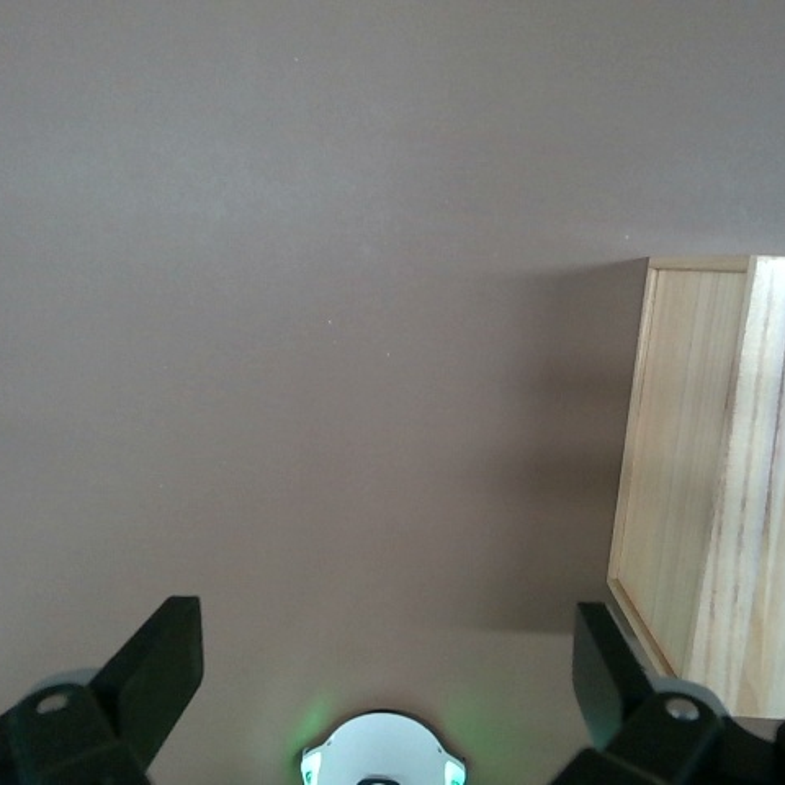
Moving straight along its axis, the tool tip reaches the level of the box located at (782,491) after 0.28 meters.
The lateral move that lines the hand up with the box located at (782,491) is 0.26 meters right.
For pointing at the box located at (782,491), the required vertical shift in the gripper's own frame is down.
